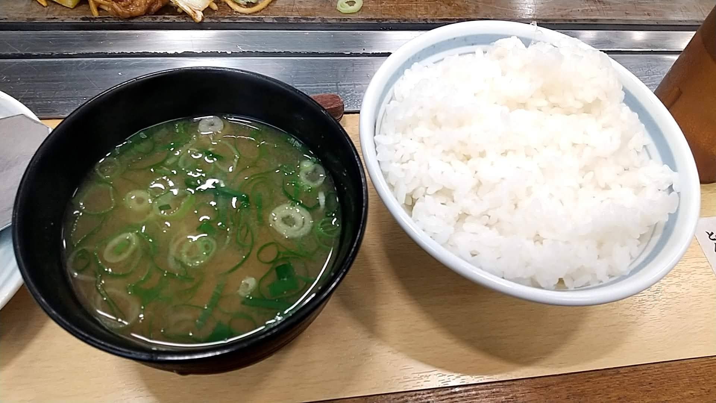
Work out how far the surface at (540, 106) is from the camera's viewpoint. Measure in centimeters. 27.8 centimeters
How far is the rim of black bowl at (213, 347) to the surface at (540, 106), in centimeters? 16.4 centimeters
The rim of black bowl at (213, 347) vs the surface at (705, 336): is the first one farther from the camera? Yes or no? no
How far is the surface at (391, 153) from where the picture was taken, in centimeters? 25.8 centimeters
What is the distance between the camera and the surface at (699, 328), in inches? 10.9 inches
